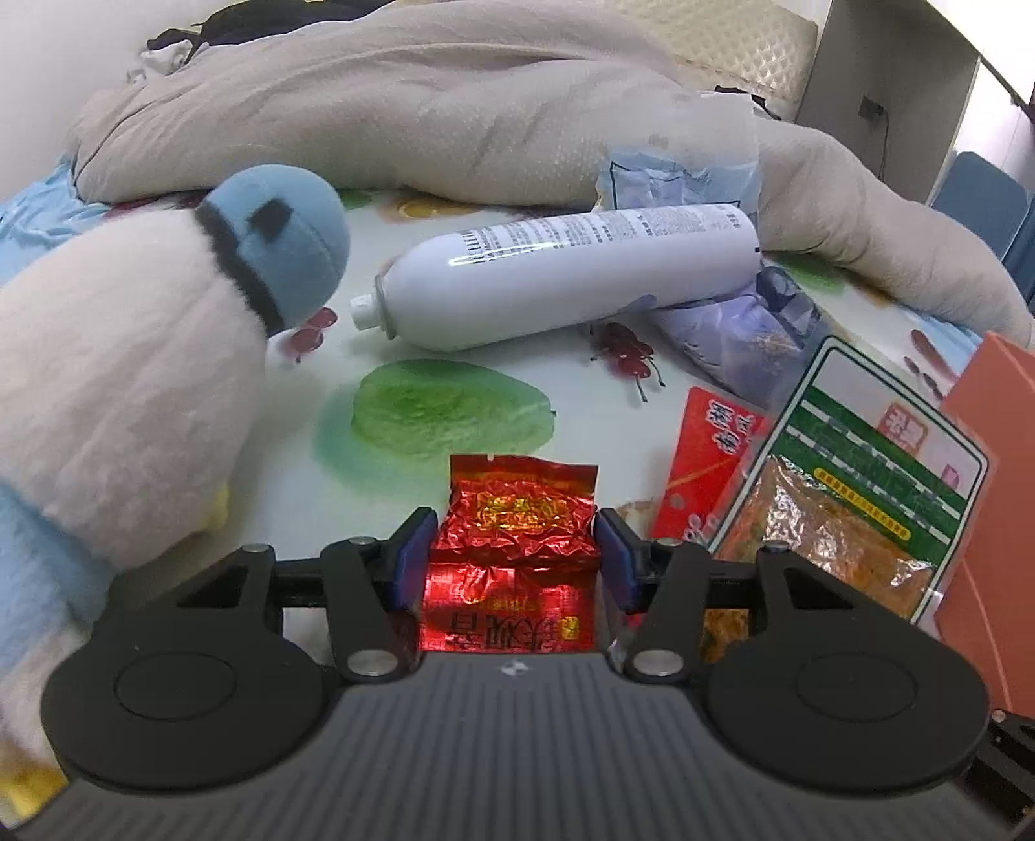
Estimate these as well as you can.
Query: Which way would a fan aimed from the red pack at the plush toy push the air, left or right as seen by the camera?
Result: left
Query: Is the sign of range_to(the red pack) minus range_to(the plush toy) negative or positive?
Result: positive
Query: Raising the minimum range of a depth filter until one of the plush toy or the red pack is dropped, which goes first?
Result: the plush toy
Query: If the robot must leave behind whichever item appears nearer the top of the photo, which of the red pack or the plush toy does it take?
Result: the red pack
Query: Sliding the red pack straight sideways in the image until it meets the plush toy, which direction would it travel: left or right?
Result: left
